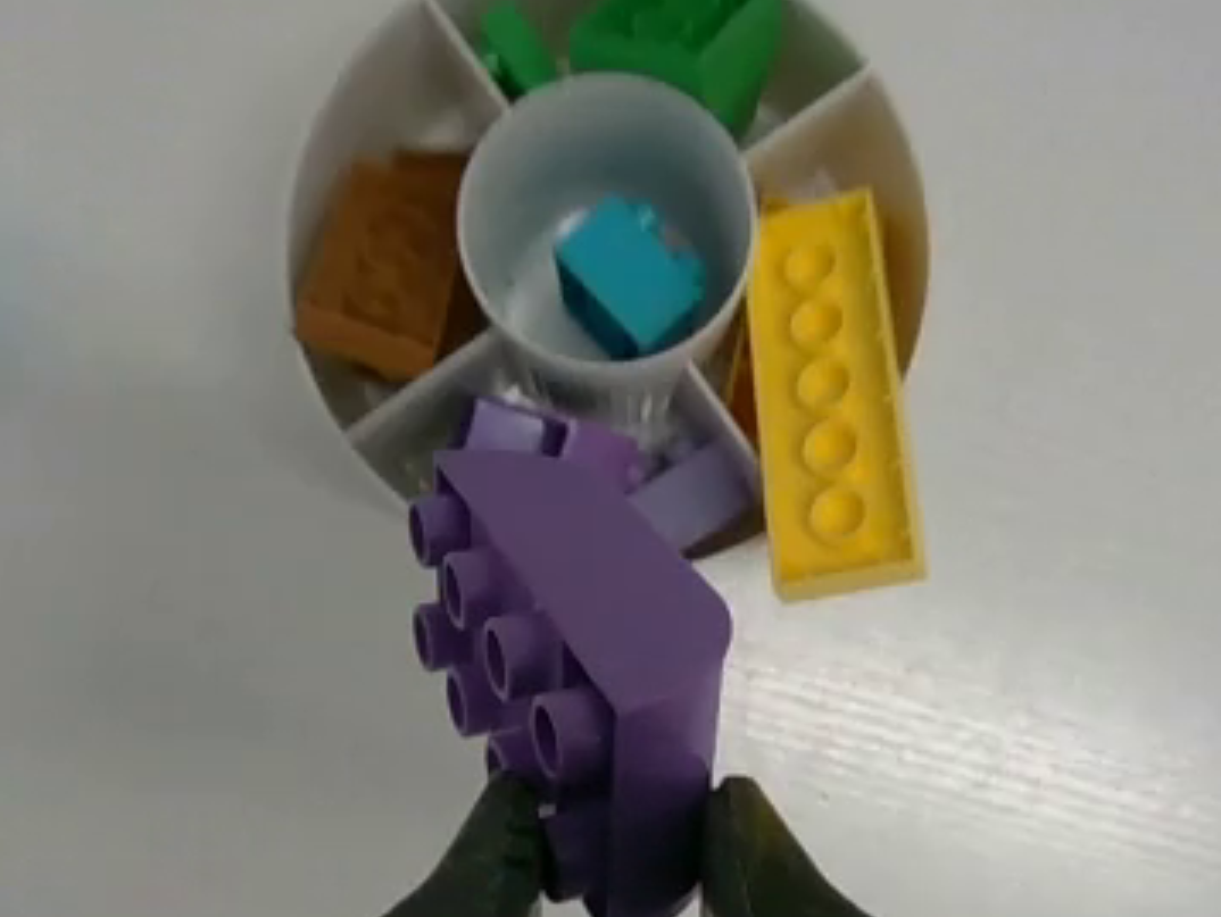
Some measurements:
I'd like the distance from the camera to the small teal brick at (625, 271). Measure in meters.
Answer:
Estimated at 0.306 meters.
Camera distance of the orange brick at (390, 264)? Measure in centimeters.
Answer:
That's 31.0 centimeters.
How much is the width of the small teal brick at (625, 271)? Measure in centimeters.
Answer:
Around 3.7 centimeters, I'd say.
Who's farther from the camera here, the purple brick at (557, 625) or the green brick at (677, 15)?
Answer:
the green brick
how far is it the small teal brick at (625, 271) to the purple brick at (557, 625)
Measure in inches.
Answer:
I get 7.4 inches.
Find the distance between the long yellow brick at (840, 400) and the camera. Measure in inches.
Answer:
It's roughly 11.6 inches from the lens.
